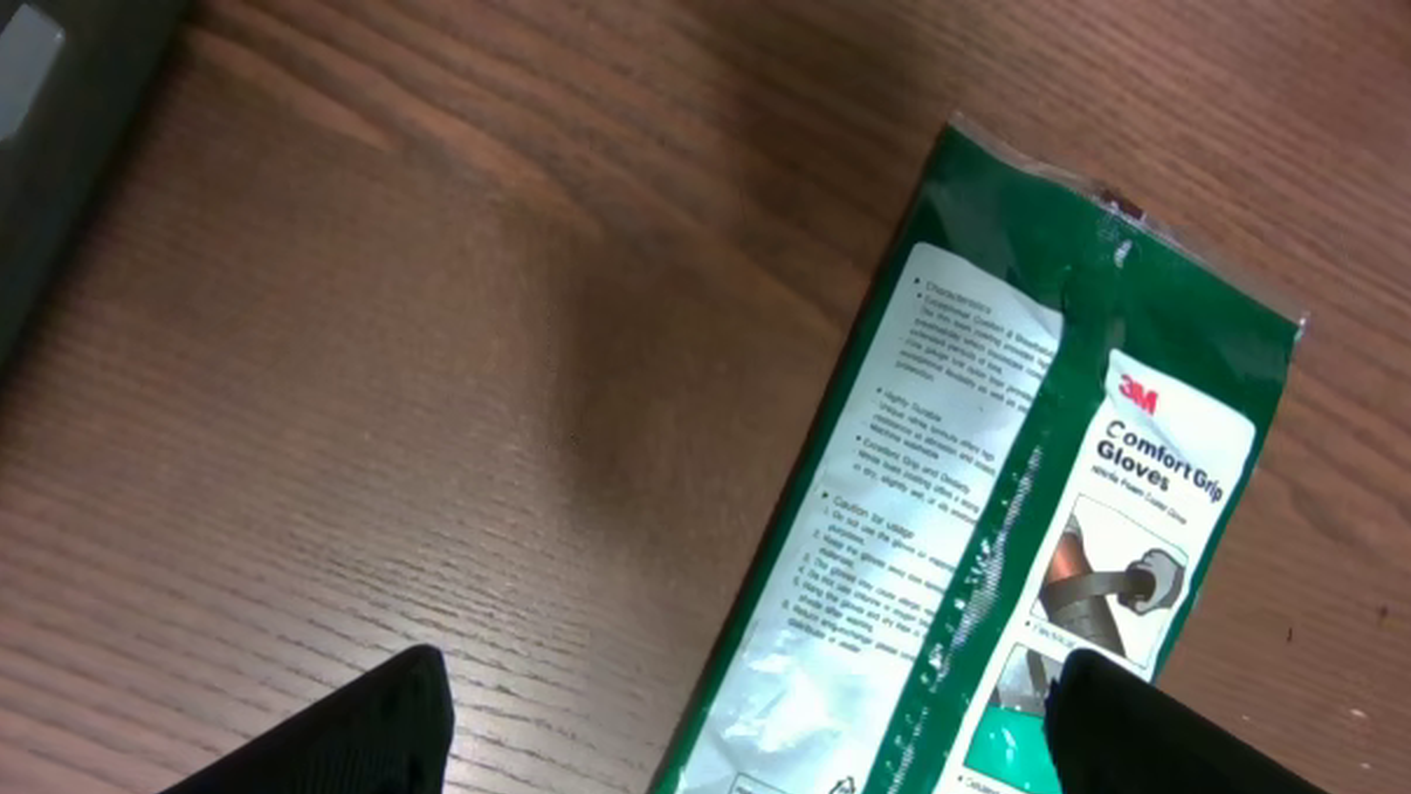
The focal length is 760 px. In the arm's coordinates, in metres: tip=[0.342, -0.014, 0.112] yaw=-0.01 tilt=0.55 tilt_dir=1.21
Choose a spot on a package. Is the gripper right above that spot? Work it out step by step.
Package: at (1012, 493)
Going straight down, the gripper lands at: (652, 566)
Error right in the image ~ 0.104 m
Error up in the image ~ 0.021 m
Image right, in the arm's axes = (cos(yaw), sin(yaw)) = (cos(-0.01), sin(-0.01)) = (1.000, -0.010)
Image up, in the arm's axes = (-sin(yaw), cos(yaw)) = (0.010, 1.000)
Move = error right * image right + error up * image up = 0.104 * (1.000, -0.010) + 0.021 * (0.010, 1.000) = (0.104, 0.020) m
Target = tip + move = (0.342, -0.014) + (0.104, 0.020) = (0.446, 0.006) m
Distance to move = sqrt(0.104**2 + 0.020**2) = 0.106 m
Lined up (within 0.02 m)? 0.106 >= 0.02, so no
